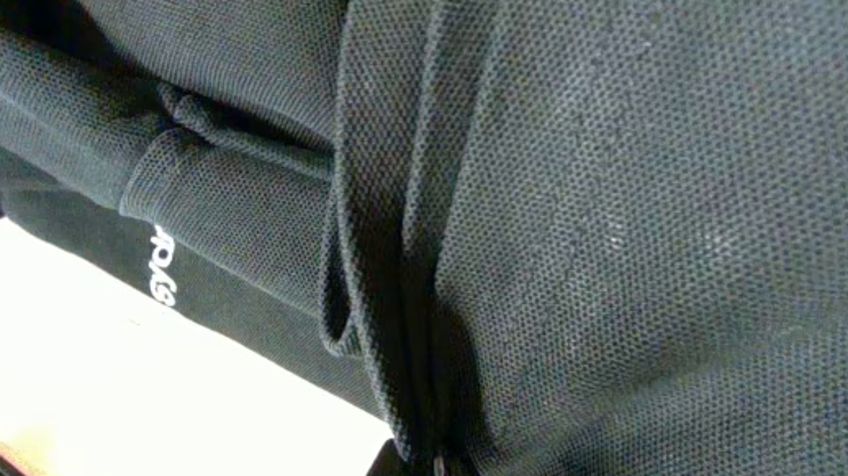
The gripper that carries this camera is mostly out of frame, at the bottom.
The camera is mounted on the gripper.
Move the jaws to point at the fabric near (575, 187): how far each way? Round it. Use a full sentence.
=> For the TCP to aim directly at the fabric near (575, 187), the required in-plane correction is 2 cm right and 5 cm up.
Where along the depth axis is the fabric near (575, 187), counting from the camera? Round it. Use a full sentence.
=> The distance from the camera to the fabric near (575, 187) is 7 cm.
